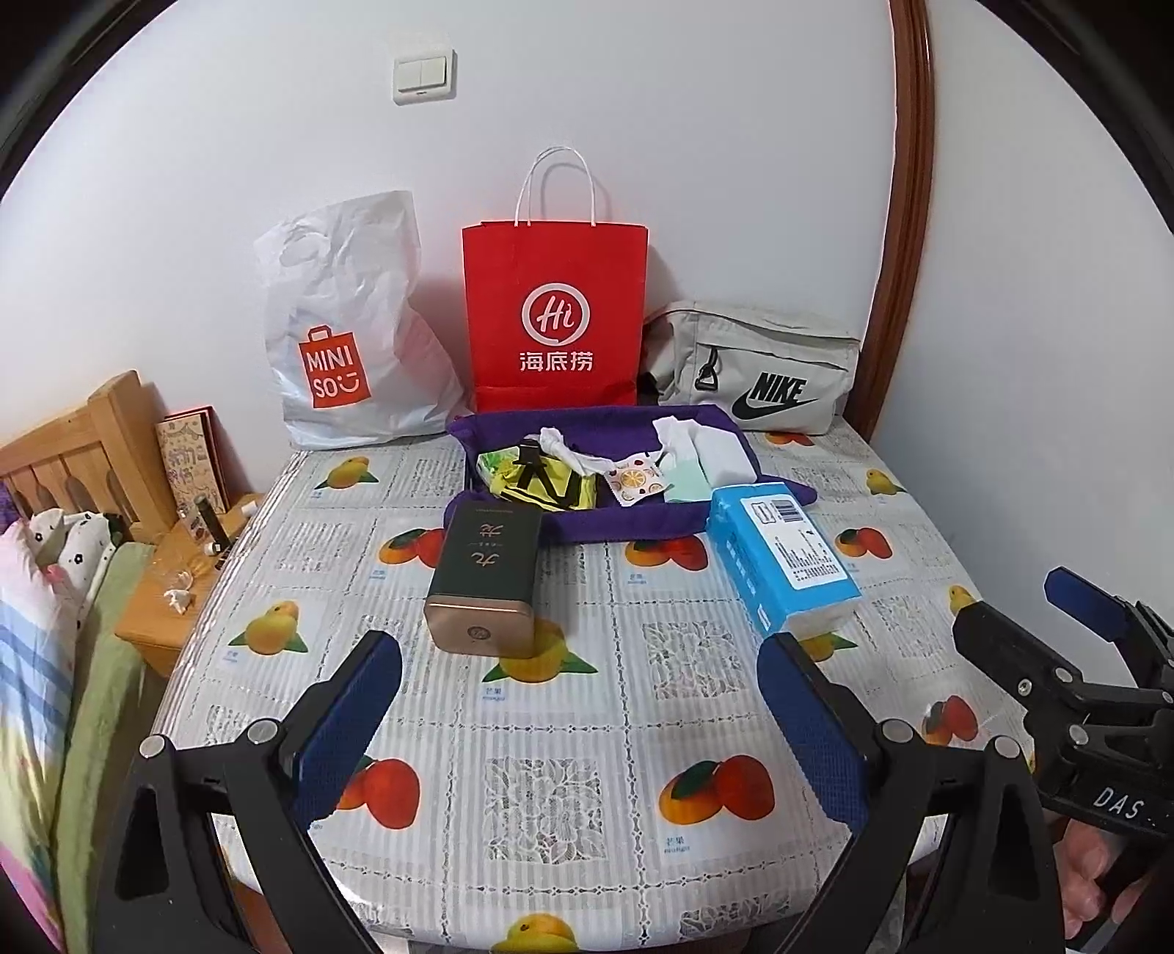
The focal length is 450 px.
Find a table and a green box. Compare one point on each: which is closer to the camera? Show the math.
Table: at (551, 734), depth ≈ 29.5 cm
Green box: at (489, 569), depth ≈ 33.3 cm
Compare the depths: 29.5 < 33.3
Closer: table
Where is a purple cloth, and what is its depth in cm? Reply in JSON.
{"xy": [632, 514], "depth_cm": 43.3}
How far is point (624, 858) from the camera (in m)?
0.224
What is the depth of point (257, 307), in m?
0.552
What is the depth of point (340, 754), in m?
0.073
